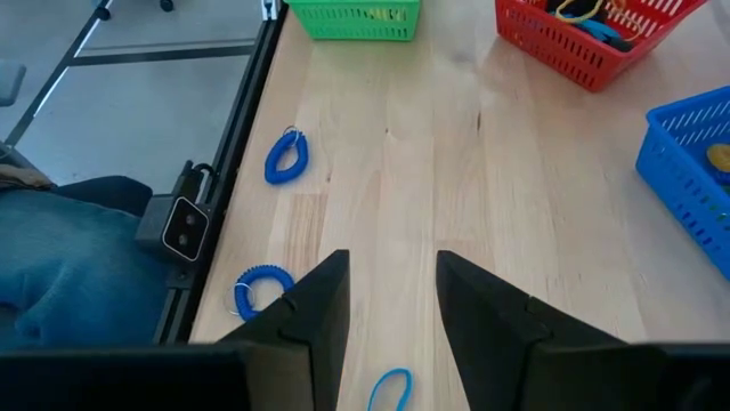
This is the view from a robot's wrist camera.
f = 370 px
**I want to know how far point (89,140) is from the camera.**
Roughly 165.9 cm.

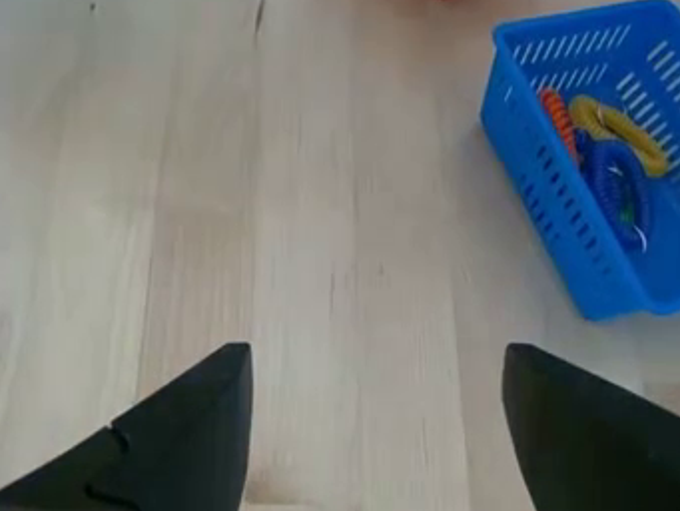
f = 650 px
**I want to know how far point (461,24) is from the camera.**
Roughly 38.6 cm.

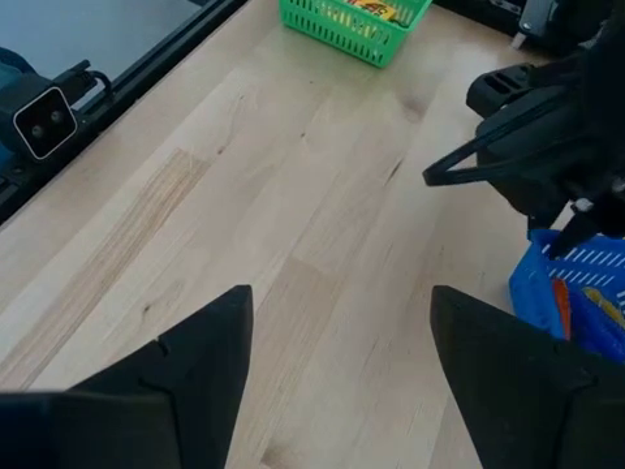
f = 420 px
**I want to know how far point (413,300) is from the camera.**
Roughly 31.6 cm.

